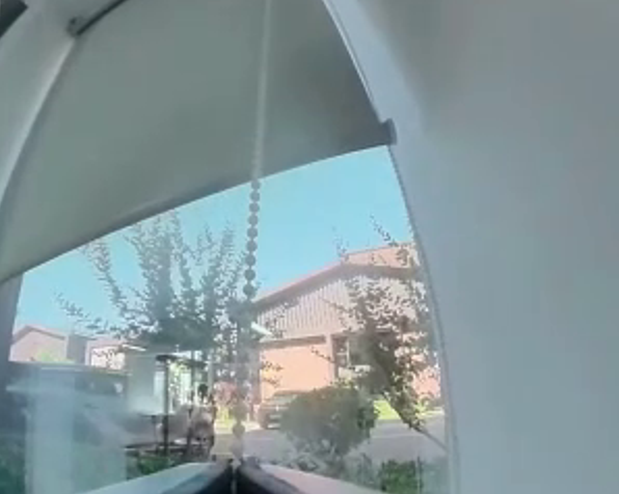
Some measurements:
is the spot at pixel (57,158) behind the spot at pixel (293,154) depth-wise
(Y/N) Y
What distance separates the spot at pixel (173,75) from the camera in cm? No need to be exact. The spot at pixel (173,75) lies at roughly 44 centimetres from the camera.
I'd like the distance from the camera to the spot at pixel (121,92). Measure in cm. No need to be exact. Measured from the camera, the spot at pixel (121,92) is 48 centimetres away.
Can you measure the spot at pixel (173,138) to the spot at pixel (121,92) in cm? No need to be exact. Between the spot at pixel (173,138) and the spot at pixel (121,92), the distance is 24 centimetres.
